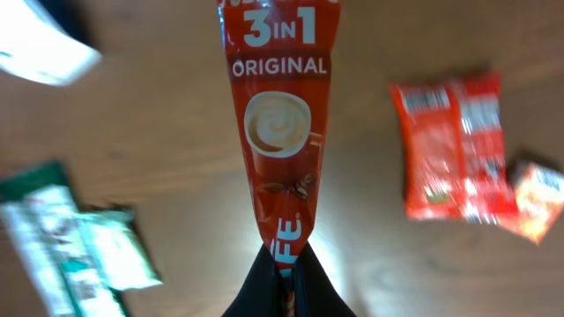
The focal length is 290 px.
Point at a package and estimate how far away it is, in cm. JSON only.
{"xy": [459, 189], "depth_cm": 31.7}
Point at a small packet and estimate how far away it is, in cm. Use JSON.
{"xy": [539, 181], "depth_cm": 30.7}
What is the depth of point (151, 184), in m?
0.413
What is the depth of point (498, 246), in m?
0.352
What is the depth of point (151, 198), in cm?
41.7
